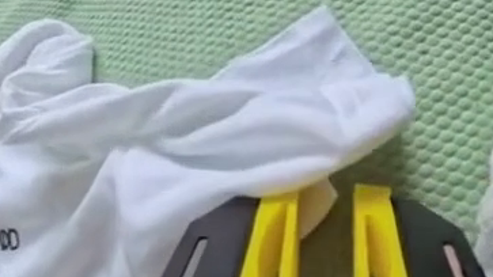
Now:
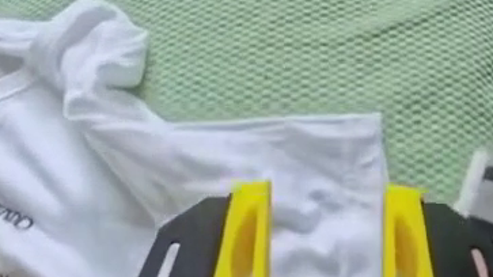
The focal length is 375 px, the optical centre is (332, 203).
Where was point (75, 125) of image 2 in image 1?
[40, 152]
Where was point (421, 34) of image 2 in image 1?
out of view
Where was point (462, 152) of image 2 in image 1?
[492, 77]
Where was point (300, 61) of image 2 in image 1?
[266, 17]
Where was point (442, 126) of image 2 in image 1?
[458, 50]
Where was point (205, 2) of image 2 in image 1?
out of view
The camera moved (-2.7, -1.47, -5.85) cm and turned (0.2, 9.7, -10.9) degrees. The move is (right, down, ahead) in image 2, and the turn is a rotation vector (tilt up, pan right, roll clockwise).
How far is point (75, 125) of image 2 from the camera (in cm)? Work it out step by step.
In image 1: (40, 152)
Lens distortion: too large to triangulate
Estimated depth ≈ 21.6 cm
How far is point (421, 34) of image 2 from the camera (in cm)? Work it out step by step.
In image 1: out of view, so can't triangulate
Estimated depth ≈ 25.7 cm
